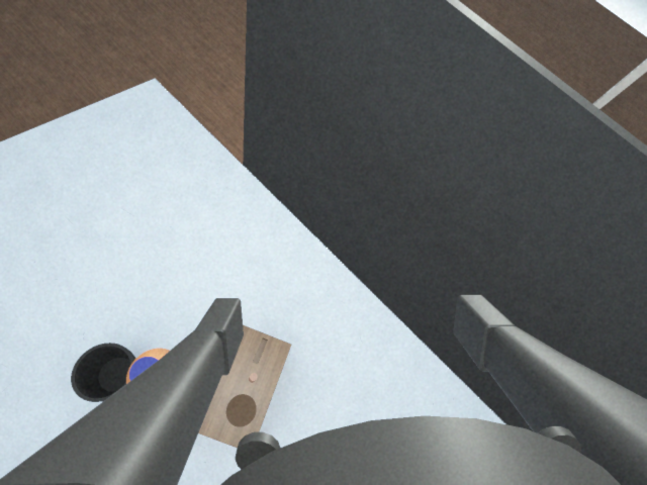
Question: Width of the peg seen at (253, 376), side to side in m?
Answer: 0.01 m

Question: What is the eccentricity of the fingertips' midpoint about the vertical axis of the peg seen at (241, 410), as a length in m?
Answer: 0.05 m

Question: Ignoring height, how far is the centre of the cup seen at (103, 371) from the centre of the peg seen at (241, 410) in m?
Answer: 0.18 m

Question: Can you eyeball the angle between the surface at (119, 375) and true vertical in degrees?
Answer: 90 degrees

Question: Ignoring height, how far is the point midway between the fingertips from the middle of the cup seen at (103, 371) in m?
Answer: 0.20 m

